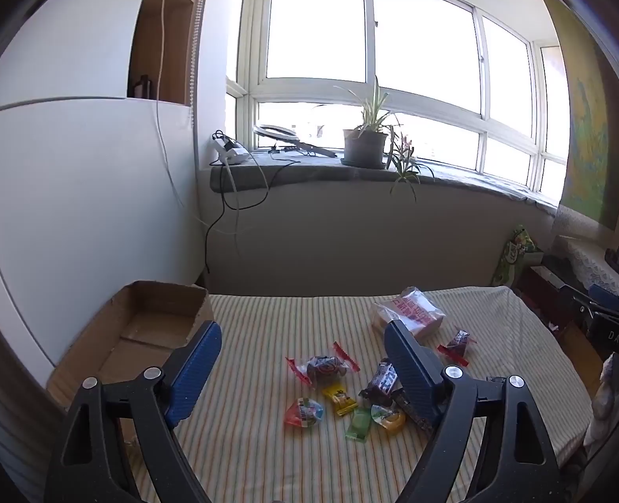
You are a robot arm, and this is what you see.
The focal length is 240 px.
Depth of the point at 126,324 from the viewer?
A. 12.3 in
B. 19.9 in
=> A.
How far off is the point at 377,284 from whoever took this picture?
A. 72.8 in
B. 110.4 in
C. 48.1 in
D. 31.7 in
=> D.
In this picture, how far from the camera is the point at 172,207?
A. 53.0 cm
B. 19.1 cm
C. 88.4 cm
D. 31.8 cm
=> A.
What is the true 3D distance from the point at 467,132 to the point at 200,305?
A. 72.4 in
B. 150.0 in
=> A.
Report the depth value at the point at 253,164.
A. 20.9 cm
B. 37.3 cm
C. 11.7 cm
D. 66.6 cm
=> D.
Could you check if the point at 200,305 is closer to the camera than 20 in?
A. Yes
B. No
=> A.
